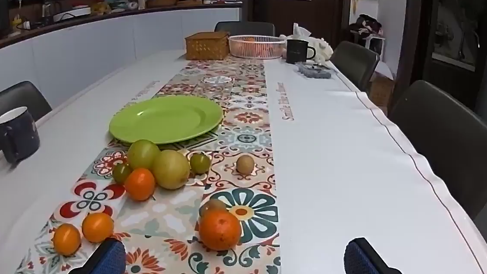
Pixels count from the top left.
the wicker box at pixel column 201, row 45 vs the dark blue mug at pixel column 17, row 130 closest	dark blue mug
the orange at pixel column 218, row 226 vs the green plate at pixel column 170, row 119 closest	orange
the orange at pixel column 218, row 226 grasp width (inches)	1.6
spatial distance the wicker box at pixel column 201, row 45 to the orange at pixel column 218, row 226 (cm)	92.7
